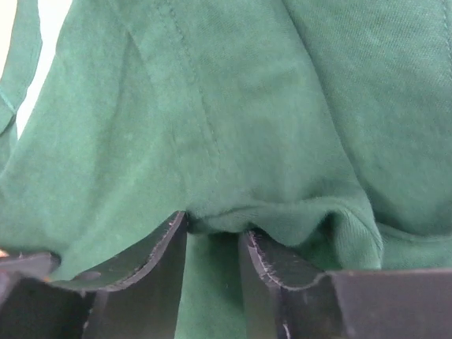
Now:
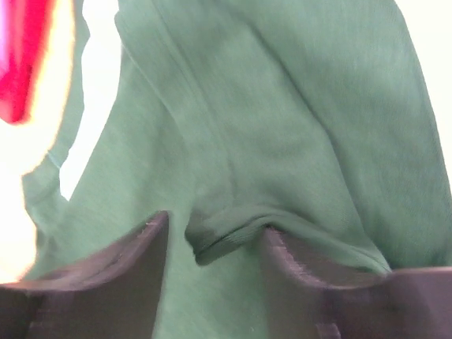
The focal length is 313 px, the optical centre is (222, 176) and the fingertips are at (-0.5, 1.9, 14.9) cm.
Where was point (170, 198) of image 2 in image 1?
[137, 141]
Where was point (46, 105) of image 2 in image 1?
out of view
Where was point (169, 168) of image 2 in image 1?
[135, 105]
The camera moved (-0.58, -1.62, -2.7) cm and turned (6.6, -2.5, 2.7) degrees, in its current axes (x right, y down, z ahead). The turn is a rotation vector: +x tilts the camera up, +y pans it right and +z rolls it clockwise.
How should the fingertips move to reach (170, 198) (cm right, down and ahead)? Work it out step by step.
Match in image 1: (137, 141)
Lens distortion: small
Without the rotation = (137, 141) rotated by (-6.6, 2.5, -2.7) degrees = (151, 181)
Disparity in x = 151 − 170 = -19 px
Pixels from centre = 151 − 222 = -71 px
Depth = (focal length × move right − pixels from centre × move ahead) / disparity = (313 × (-0.58) − (-71) × (-2.7)) / (-19) = (-181.54 − 191.7) / (-19) = -373.24 / (-19) = 19.6 cm
Right of the camera = (x − centre x) × depth / focal length = (170 − 222) × 19.6 / 313 = -3.3 cm
Down from the camera = (y − centre y) × depth / focal length = (198 − 176) × 19.6 / 313 = 1.4 cm
From the fingertips = (right, down, depth) − fingertips = (-3.3, 1.4, 19.6) − (-0.5, 1.9, 14.9) = (-2.8, -0.5, 4.7) cm
Would the fingertips close on that exact spot? no
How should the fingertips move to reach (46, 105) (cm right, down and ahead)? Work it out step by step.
Match in image 1: out of view, so can't triangulate
Estimated depth ≈ 24.0 cm
Right of the camera ≈ -13.7 cm
Down from the camera ≈ -5.5 cm
From the fingertips = (right, down, depth) − fingertips = (-13.7, -5.5, 24.0) − (-0.5, 1.9, 14.9) = (-13.2, -7.4, 9.1) cm
Would the fingertips close on that exact spot? no
